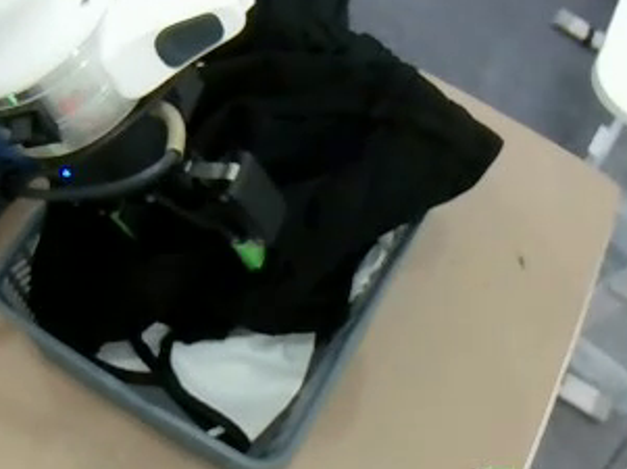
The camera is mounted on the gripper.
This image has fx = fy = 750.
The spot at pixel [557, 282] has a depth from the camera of 66.9 centimeters.
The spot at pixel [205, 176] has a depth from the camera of 39.6 centimeters.
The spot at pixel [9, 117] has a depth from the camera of 29.9 centimeters.
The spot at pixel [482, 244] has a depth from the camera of 66.9 centimeters.
